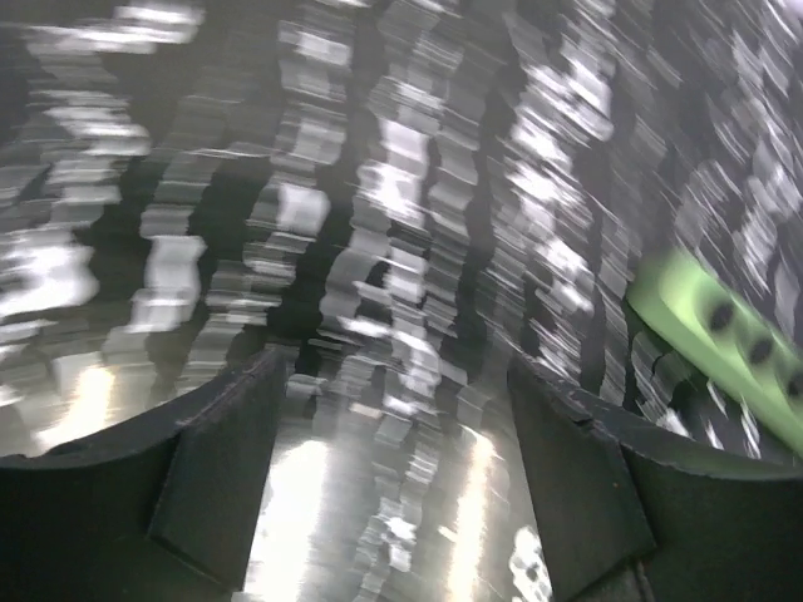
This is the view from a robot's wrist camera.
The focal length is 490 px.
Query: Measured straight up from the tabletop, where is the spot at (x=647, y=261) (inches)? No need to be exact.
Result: 0 inches
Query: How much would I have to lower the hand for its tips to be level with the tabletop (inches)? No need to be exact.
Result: 5 inches
